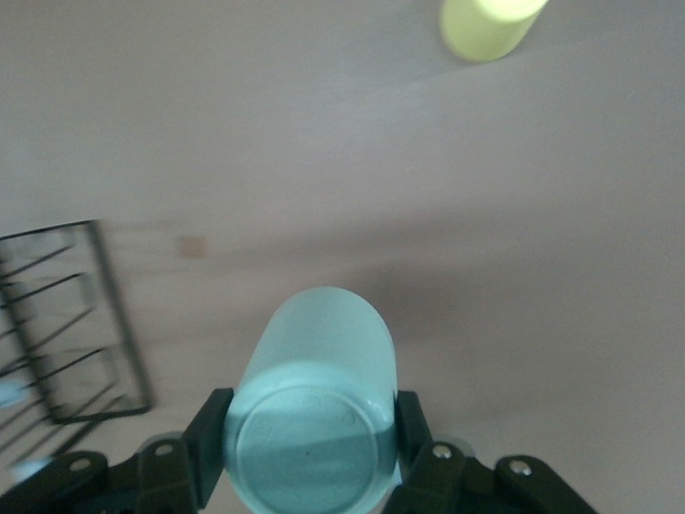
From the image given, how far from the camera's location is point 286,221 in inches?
16.31

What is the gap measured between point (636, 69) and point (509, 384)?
31.8cm

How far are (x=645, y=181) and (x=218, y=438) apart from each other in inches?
16.58

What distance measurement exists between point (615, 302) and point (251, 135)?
1.283 ft

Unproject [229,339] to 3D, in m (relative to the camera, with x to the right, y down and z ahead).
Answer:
(-0.123, 0.090, 0.450)

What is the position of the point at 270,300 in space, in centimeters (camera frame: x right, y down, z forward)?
(-7.6, 4.6, 43.6)

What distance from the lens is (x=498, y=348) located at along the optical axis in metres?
0.43

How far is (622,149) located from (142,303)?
0.50 meters

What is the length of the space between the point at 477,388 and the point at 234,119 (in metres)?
0.37

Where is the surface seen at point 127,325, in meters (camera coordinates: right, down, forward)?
(-0.237, 0.076, 0.456)

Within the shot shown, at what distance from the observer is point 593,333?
16.30 inches

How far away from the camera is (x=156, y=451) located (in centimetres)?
11.2

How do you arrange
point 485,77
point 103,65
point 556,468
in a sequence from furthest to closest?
point 556,468
point 103,65
point 485,77

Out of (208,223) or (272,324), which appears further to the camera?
(208,223)

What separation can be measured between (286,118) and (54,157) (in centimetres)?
24.1

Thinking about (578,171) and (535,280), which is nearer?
(578,171)

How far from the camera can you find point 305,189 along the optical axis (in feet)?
1.33

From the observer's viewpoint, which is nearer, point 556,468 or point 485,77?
point 485,77

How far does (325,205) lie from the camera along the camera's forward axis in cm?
40.7

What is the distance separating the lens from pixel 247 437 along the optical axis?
12.9cm

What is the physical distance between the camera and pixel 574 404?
43.3 centimetres

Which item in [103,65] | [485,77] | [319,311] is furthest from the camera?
[103,65]

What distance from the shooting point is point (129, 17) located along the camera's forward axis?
1.251 feet
